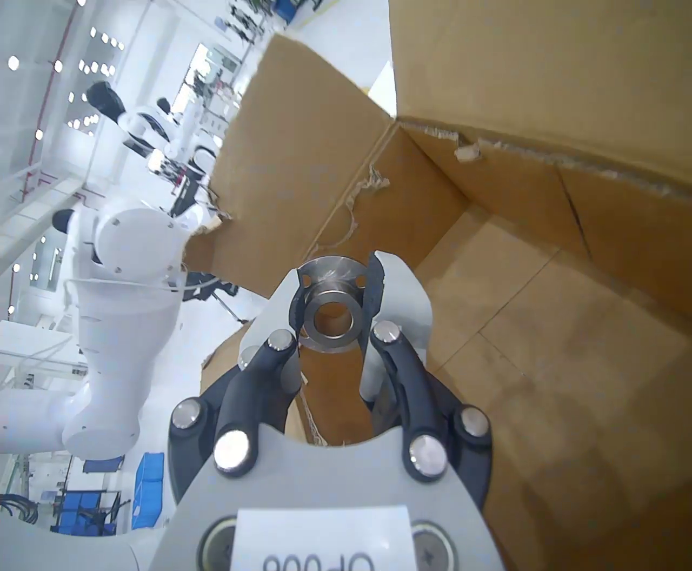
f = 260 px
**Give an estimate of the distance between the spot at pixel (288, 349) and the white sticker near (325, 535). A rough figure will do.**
~5 cm.

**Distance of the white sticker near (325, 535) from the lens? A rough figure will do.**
~4 cm.

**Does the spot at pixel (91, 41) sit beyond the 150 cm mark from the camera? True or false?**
True.

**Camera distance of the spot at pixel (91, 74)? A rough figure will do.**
~399 cm.

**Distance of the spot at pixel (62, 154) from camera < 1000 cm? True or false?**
True.

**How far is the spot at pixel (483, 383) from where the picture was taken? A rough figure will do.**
~25 cm.

